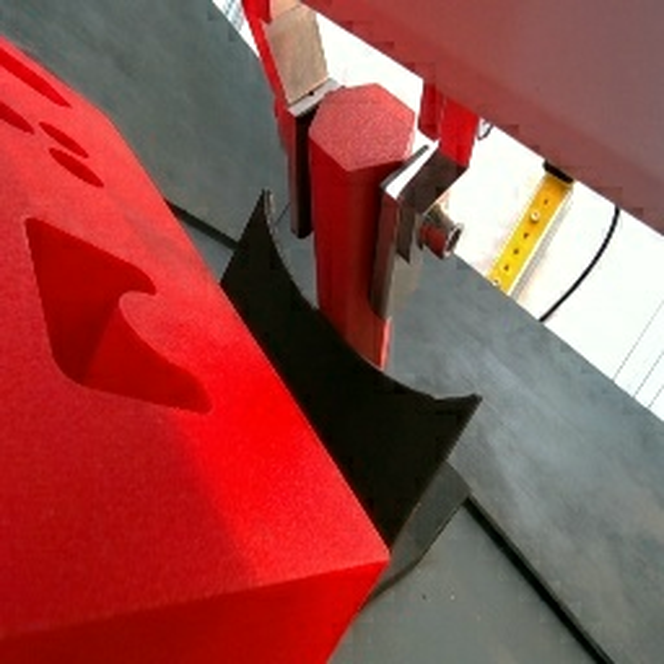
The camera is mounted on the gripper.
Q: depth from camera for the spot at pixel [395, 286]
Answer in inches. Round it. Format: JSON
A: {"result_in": 5}
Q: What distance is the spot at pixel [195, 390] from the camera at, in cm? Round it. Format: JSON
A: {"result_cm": 8}
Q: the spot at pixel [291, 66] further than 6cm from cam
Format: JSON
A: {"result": true}
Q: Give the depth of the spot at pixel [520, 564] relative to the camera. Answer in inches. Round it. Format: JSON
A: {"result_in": 13}
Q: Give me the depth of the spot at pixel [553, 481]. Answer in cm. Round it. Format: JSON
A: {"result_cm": 34}
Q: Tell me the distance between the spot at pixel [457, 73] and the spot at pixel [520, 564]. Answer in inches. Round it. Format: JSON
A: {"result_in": 13}
